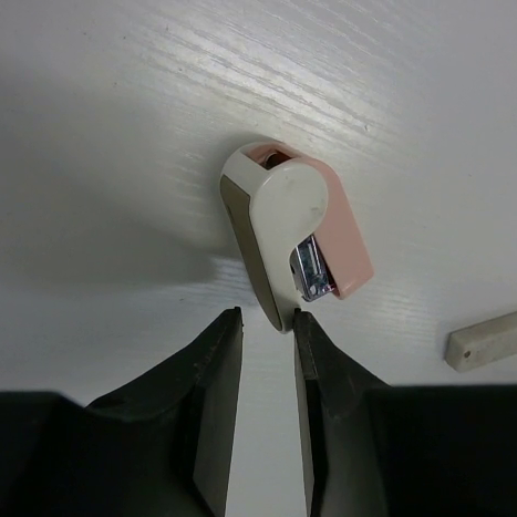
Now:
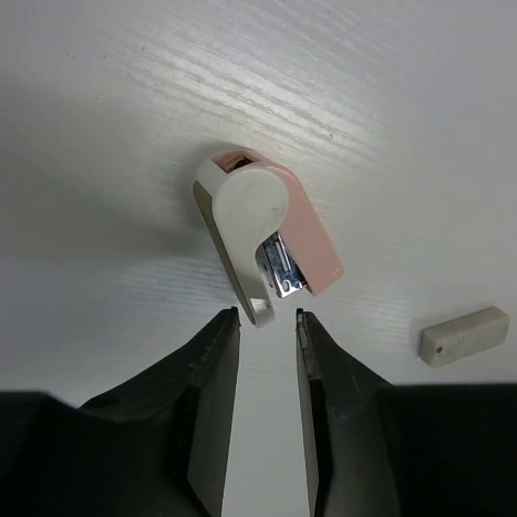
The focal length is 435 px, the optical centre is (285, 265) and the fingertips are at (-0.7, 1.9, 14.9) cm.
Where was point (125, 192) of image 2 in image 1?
[146, 187]
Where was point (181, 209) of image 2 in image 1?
[204, 206]
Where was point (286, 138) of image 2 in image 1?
[317, 130]
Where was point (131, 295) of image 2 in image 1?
[147, 297]
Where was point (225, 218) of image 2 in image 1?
[262, 218]
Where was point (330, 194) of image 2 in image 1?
[361, 190]
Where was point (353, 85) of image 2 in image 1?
[391, 73]
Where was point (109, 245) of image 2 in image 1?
[126, 245]
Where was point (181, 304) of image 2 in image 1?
[200, 306]
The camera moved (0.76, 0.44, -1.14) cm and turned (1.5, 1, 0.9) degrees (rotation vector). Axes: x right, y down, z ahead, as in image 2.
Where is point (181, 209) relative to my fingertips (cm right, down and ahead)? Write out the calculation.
Same point in image 1: (204, 206)
Lens distortion: small
Corrected for the turn = (204, 206) rotated by (-1.5, -1, -0.9) degrees = (196, 219)
Shift in x = 196 - 181 = 15 px
Pixels from centre = 196 - 285 = -89 px
Depth = (focal length * move right - pixels from centre * move ahead) / shift = (435 * 0.76 - (-89) * (-1.14)) / 15 = (330.6 - 101.46) / 15 = 229.14 / 15 = 15.3 cm
Right of the camera = (x - centre x) * depth / focal length = (181 - 285) * 15.3 / 435 = -3.7 cm
Down from the camera = (y - centre y) * depth / focal length = (209 - 265) * 15.3 / 435 = -2.0 cm
From the fingertips = (right, down, depth) - fingertips = (-3.7, -2.0, 15.3) - (-0.7, 1.9, 14.9) = (-3.0, -3.9, 0.4) cm
Would the fingertips close on that exact spot? no
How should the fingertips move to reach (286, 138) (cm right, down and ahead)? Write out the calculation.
Same point in image 1: (317, 130)
Lens distortion: small
Corrected for the turn = (317, 130) rotated by (-1.5, -1, -0.9) degrees = (307, 142)
Shift in x = 307 - 286 = 21 px
Pixels from centre = 307 - 285 = 22 px
Depth = (focal length * move right - pixels from centre * move ahead) / shift = (435 * 0.76 - 22 * (-1.14)) / 21 = (330.6 - (-25.08)) / 21 = 355.68 / 21 = 16.9 cm
Right of the camera = (x - centre x) * depth / focal length = (286 - 285) * 16.9 / 435 = 0.0 cm
Down from the camera = (y - centre y) * depth / focal length = (138 - 265) * 16.9 / 435 = -4.9 cm
From the fingertips = (right, down, depth) - fingertips = (0.0, -4.9, 16.9) - (-0.7, 1.9, 14.9) = (0.7, -6.8, 2.0) cm
Would the fingertips close on that exact spot? no
